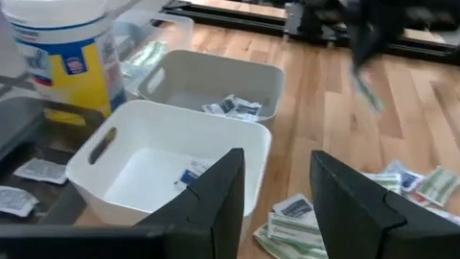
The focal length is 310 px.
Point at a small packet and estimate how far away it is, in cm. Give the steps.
Location: (10, 200)
Endpoints: (5, 212), (11, 187)
Span in the image = √((11 − 5)² + (212 − 187)²) = 26 px
Physical span ≈ 2.9 cm
Distance = focal length × physical span ÷ span in the image = 310 × 2.9 ÷ 26 = 34.6 cm
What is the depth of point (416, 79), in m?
0.657
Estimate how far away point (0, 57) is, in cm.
205.2
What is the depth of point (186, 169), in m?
0.403
